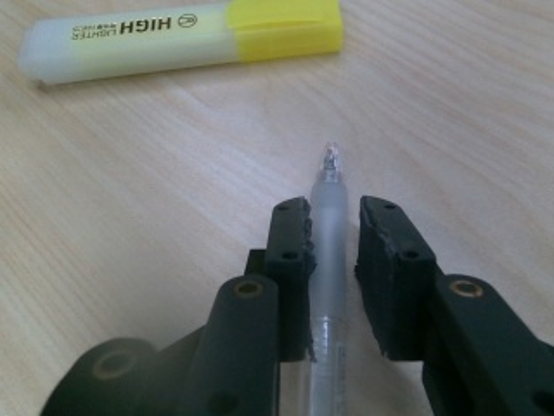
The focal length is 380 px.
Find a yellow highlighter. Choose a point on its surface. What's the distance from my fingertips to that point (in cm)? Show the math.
Where the fingertips would meet: pixel (330, 229), depth ≈ 11.2 cm
Yellow highlighter: pixel (186, 35), depth ≈ 13.5 cm
Forward = object depth - fingertip depth = 13.5 - 11.2 = 2.3 cm
Right of the fingertips ≈ -5.0 cm
Down from the fingertips ≈ -6.9 cm
Total distance = √(forward² + right² + down²) = √(2.3² + (-5.0)² + (-6.9)²) = 8.8 cm
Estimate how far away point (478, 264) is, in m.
0.110
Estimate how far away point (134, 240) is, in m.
0.119
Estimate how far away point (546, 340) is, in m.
0.101
